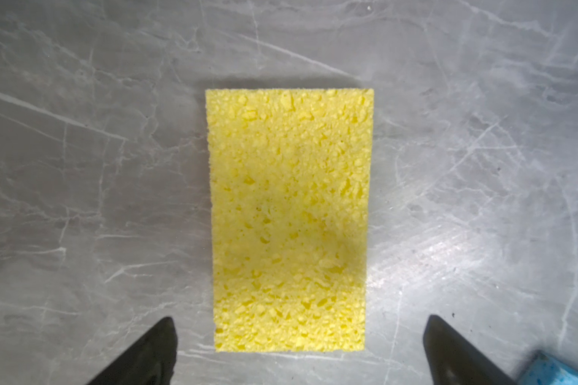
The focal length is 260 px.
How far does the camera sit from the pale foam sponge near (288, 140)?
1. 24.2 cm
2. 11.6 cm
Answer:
2
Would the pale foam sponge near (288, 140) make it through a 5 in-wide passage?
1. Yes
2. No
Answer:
1
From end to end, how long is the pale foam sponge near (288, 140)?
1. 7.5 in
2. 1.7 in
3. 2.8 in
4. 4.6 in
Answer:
4
